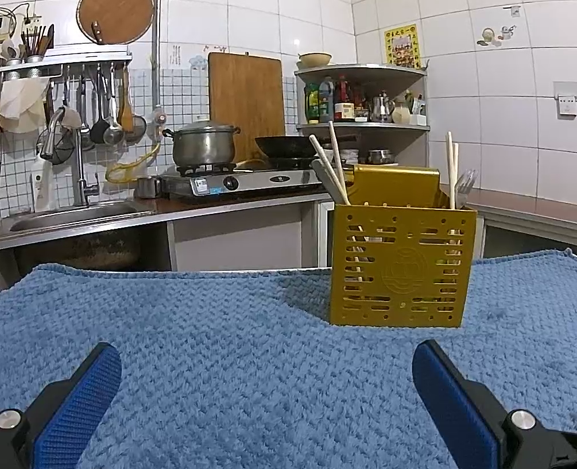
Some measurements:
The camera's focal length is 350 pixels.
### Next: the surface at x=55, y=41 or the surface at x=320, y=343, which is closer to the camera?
the surface at x=320, y=343

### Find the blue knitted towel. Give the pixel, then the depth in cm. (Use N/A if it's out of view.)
x=206, y=369, 28.6 centimetres

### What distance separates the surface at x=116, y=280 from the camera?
approximately 48.2 centimetres

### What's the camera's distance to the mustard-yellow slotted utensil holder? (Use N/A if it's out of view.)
approximately 34.8 centimetres

